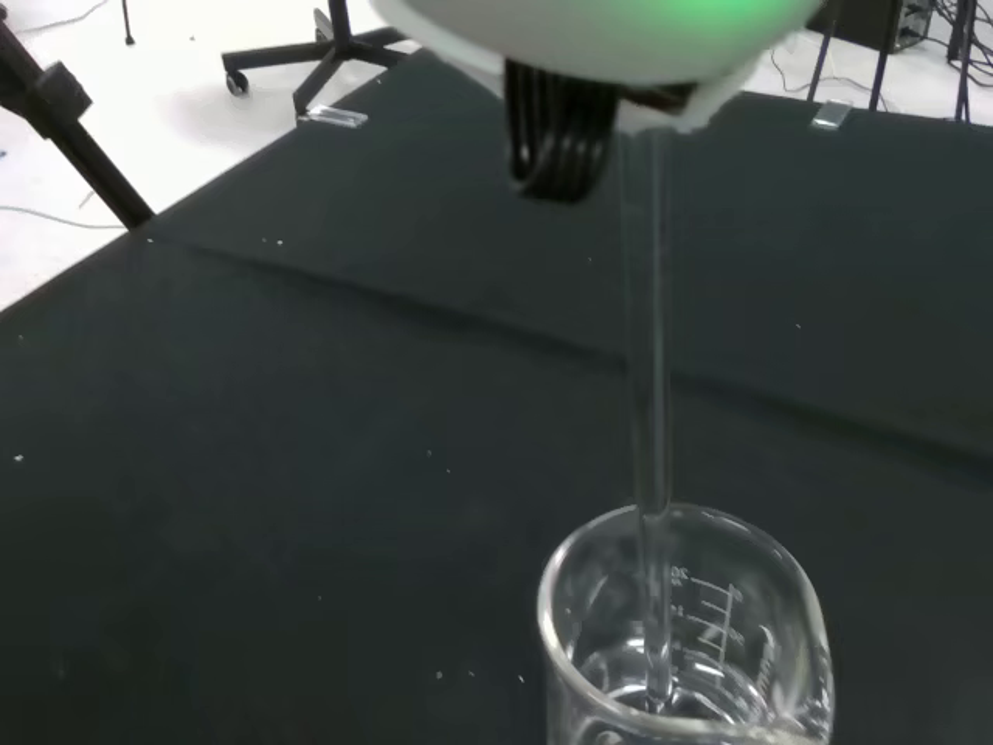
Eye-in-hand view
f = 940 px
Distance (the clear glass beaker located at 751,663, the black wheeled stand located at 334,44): 243.1 cm
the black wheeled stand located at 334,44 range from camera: 245.6 cm
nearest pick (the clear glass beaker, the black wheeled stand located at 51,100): the clear glass beaker
